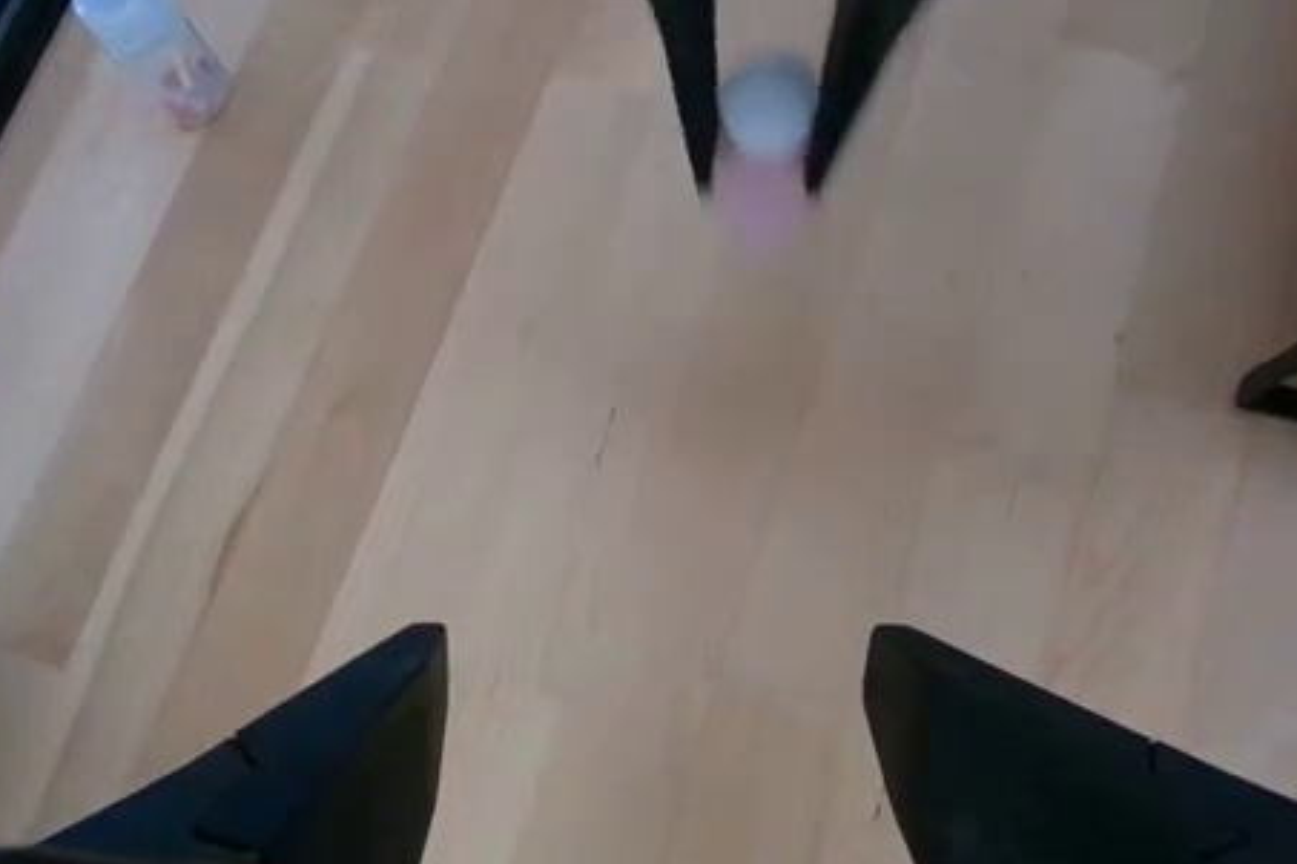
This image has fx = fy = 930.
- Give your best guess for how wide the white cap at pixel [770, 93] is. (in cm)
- I'd put it at 2.4 centimeters.
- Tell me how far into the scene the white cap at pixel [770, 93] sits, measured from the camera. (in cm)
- That's 23.4 centimeters.
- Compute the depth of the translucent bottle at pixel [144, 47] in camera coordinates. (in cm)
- Close to 36.8 centimeters.
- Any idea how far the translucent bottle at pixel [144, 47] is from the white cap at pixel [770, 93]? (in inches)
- Straight line: 10.7 inches.
